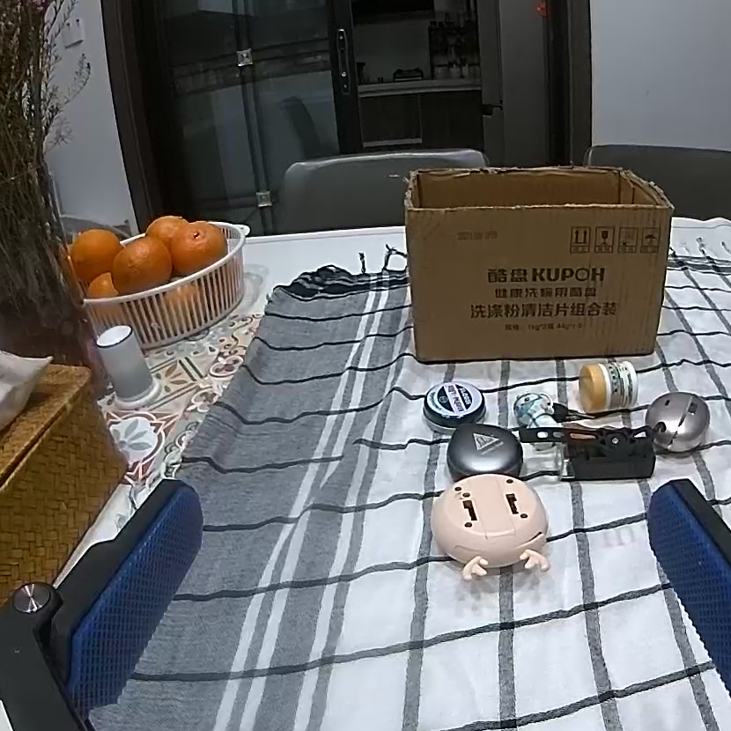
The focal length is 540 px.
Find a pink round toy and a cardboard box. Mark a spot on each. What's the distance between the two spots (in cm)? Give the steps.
Pink round toy: pixel (486, 520), depth ≈ 29.7 cm
Cardboard box: pixel (526, 262), depth ≈ 44.5 cm
Offset across the image ≈ 17.4 cm
Depth offset = 44.5 − 29.7 = 14.8 cm
Straight-line distance = √(offset across the image² + depth offset²) = √(17.4² + 14.8²) = 22.8 cm
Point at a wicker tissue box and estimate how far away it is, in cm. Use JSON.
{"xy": [12, 520], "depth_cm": 25.5}
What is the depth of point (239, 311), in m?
0.638
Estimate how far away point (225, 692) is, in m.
0.231
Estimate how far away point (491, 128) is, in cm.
178.2
